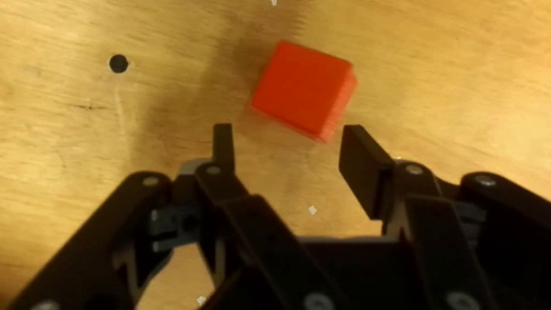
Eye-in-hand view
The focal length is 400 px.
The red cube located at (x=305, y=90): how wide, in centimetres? approximately 4.3 centimetres
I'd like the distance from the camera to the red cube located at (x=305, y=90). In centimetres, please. approximately 18.6 centimetres
